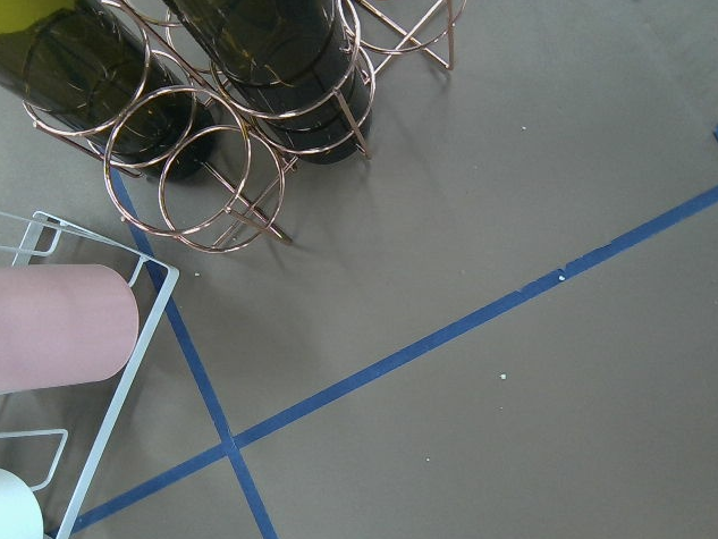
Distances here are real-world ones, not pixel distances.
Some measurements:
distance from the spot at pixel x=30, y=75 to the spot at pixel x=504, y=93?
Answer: Around 30.1 cm
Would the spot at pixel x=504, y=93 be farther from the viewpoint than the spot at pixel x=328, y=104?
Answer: Yes
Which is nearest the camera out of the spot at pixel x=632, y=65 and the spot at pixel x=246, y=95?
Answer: The spot at pixel x=246, y=95
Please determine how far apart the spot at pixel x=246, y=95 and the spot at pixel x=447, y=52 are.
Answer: Around 17.4 cm
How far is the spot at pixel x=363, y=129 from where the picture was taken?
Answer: Around 39.2 cm
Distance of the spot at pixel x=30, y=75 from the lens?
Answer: Around 28.2 cm
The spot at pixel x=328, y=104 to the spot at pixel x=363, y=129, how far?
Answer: Around 7.9 cm
